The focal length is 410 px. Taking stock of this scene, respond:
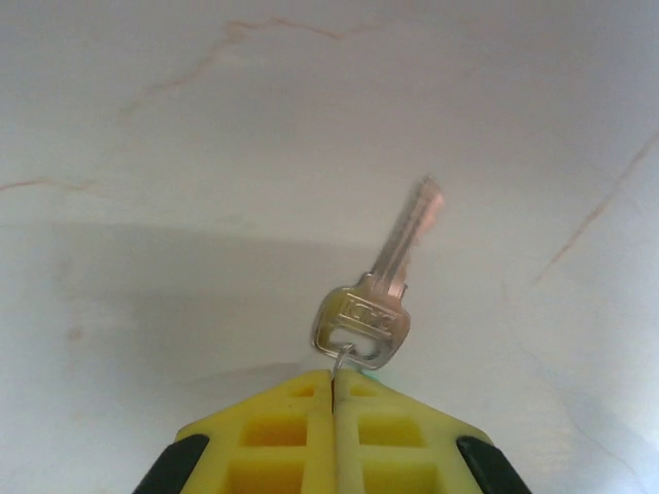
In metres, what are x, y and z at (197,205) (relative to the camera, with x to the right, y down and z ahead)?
(-0.029, -0.009, 0.090)

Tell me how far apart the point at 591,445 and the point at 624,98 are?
12.1 cm

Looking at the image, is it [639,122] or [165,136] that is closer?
[165,136]

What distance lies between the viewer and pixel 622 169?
112 millimetres

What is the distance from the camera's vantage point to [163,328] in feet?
0.317

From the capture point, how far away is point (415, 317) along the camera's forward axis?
0.367 feet

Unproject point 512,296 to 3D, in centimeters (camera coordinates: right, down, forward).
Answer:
(5.4, 1.5, 11.7)

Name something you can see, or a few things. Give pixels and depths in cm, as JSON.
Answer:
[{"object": "silver key", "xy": [376, 310], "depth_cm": 10.8}]

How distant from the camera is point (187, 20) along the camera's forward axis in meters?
0.078

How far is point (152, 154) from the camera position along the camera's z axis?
0.277 ft

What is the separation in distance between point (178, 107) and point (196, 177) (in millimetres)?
15

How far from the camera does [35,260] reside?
3.37 inches

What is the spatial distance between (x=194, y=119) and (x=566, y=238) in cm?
10.4

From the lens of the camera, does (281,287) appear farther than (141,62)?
Yes

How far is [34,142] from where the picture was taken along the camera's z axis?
79mm

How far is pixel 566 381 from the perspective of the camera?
13.3 cm

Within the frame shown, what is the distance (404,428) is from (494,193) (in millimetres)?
65
